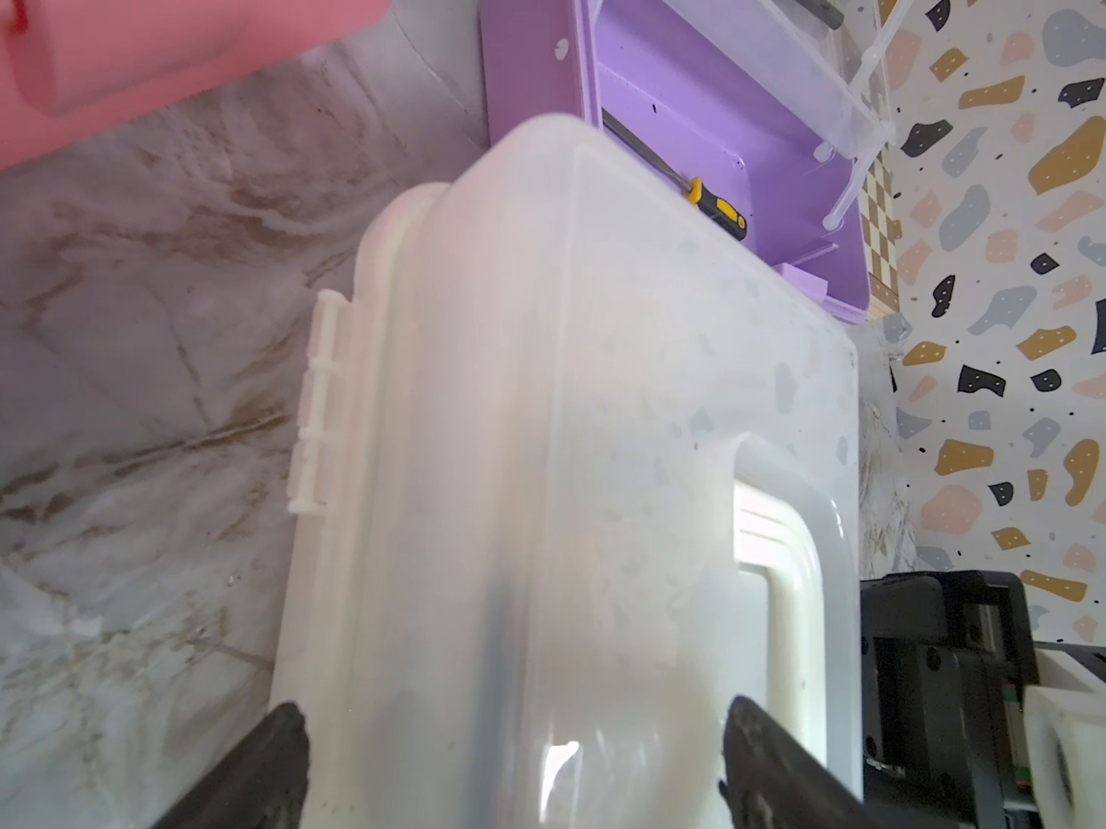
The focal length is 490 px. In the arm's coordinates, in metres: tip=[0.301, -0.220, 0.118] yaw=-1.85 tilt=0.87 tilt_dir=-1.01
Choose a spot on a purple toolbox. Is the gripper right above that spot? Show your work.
Purple toolbox: pixel (638, 64)
Spot straight below the gripper: (518, 726)
Offset right in the picture: about 0.156 m
Offset up in the picture: about 0.292 m
Picture right, in the arm's axes = (cos(yaw), sin(yaw)) = (cos(-1.85), sin(-1.85)) = (-0.276, -0.961)
Picture up, in the arm's axes = (-sin(yaw), cos(yaw)) = (0.961, -0.276)
Move = offset right * picture right + offset up * picture up = 0.156 * (-0.276, -0.961) + 0.292 * (0.961, -0.276) = (0.238, -0.231) m
New position = tip + move = (0.301, -0.220) + (0.238, -0.231) = (0.539, -0.451) m
Length of the move = sqrt(0.238^2 + (-0.231)^2) = 0.332 m
Lined up (within 0.02 m)? 0.332 >= 0.02, so no
